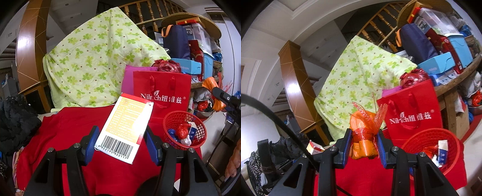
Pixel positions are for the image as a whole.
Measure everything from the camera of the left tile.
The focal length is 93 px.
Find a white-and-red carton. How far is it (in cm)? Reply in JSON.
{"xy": [125, 128], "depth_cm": 10.2}
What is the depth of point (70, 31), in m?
2.692
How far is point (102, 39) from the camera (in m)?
0.999
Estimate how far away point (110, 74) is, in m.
1.125
